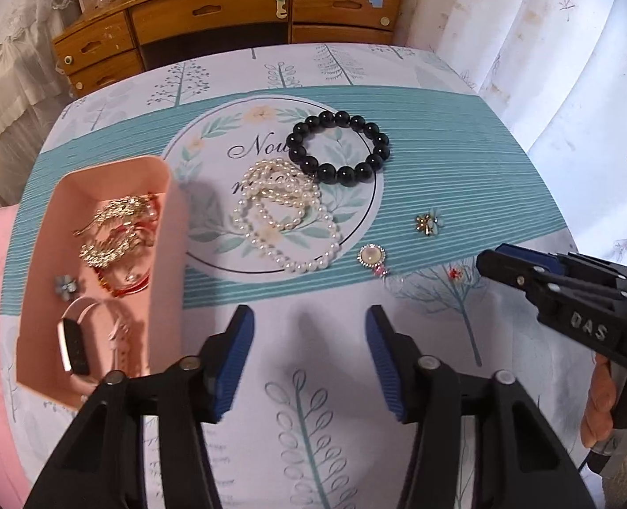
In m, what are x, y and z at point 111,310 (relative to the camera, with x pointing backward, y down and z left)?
(-0.147, 0.041, 0.138)

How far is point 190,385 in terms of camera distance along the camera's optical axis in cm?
6.9

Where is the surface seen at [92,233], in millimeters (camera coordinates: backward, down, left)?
(-180, -15, 195)

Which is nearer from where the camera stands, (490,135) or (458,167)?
(458,167)

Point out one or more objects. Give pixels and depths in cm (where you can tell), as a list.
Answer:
- round pendant (372,255): 18.7 cm
- pink box (166,242): 14.7 cm
- black bead bracelet (340,147)
- pearl necklace (283,220)
- pink watch (75,348)
- wooden dresser (230,17): 53.7 cm

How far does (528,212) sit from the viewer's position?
223mm

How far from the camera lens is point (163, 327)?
0.13m

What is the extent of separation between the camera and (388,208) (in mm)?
210

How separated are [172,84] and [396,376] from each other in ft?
1.27

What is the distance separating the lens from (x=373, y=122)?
0.823ft

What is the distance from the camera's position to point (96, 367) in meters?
0.14

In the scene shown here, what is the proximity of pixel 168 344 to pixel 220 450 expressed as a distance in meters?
0.08

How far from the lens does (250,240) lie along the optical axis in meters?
0.19

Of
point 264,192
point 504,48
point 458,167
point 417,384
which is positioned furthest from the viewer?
point 504,48

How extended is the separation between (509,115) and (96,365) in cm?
70.1

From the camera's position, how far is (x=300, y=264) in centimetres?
18.1

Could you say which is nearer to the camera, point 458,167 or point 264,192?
point 264,192

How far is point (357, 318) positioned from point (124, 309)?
16.7 centimetres
